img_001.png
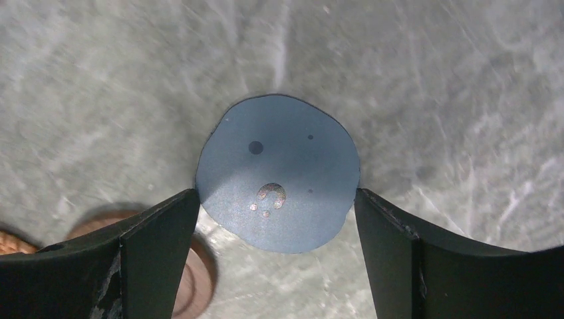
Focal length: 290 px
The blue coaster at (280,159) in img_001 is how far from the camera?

Approximately 14 cm.

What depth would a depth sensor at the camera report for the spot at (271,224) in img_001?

Approximately 16 cm.

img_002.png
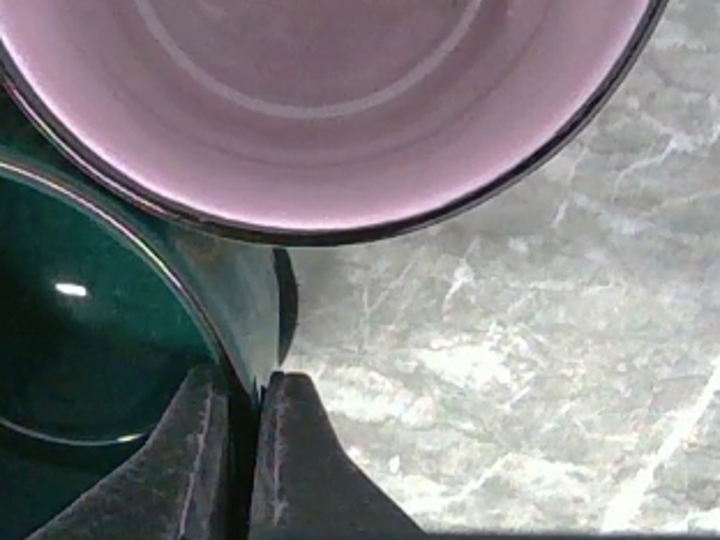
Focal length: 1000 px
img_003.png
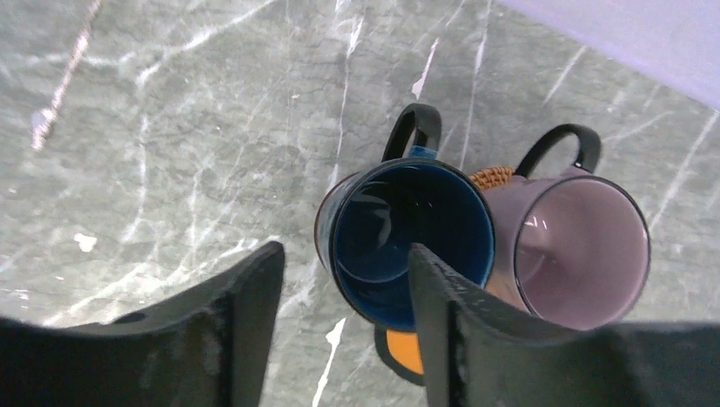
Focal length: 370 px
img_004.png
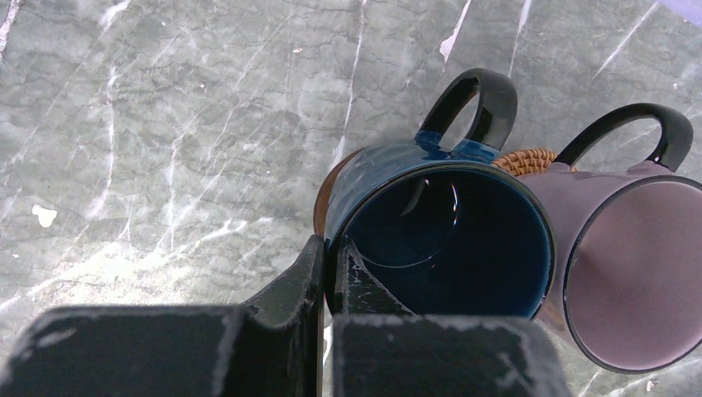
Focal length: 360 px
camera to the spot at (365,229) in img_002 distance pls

Approximately 12 cm.

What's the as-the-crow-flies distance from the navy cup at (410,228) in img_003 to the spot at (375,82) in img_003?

Approximately 11 cm.

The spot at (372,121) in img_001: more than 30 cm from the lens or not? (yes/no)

No.

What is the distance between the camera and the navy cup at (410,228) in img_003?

Approximately 27 cm.

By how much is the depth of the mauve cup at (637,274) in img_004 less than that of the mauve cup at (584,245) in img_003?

5 cm.

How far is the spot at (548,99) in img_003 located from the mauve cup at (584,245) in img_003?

Approximately 13 cm.

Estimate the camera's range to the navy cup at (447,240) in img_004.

Approximately 19 cm.

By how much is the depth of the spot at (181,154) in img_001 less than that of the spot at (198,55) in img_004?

5 cm.

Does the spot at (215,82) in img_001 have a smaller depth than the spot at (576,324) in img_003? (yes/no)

Yes.

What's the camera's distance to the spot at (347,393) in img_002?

Approximately 23 cm.

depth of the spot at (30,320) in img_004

Approximately 20 cm.

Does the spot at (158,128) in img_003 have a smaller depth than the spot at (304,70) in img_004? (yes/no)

No.

